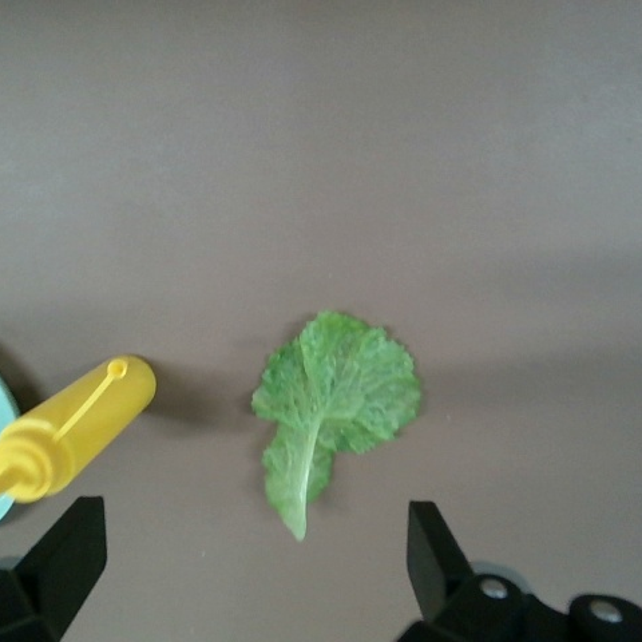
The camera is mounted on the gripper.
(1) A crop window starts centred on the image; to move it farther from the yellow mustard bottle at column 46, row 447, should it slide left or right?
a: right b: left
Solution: a
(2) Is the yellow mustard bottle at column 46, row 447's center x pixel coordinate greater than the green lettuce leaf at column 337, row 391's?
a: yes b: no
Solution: b
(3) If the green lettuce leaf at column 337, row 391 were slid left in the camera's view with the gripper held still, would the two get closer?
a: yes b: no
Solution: a
